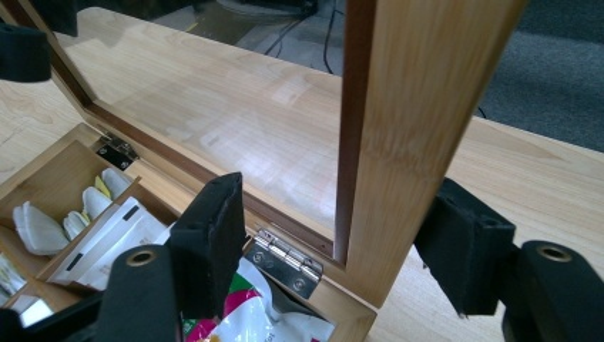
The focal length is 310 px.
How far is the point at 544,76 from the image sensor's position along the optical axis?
116.0cm

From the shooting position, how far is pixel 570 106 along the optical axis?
107.1 centimetres

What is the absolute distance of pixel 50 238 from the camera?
0.623 ft

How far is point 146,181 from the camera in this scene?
0.592 feet

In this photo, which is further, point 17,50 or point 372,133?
point 17,50

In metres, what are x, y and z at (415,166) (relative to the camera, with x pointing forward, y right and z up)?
(0.061, 0.022, 0.001)

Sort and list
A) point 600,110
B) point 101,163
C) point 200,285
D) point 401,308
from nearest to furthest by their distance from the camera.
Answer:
point 200,285
point 401,308
point 101,163
point 600,110

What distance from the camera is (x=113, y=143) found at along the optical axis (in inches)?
7.96

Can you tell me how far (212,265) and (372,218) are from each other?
40 millimetres

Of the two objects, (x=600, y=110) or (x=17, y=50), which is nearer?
(x=17, y=50)

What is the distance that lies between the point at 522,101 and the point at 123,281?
4.485ft

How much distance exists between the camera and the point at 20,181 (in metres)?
0.193

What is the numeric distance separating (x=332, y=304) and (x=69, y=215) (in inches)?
7.64

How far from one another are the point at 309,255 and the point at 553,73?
4.763ft

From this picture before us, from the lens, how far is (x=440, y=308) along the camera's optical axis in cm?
19.1

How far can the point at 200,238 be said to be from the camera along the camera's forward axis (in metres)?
0.067

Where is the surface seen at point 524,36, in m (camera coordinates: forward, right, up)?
(1.295, 0.942, 0.567)

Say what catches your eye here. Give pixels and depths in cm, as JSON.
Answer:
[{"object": "hinge", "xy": [285, 260], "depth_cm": 14.5}]
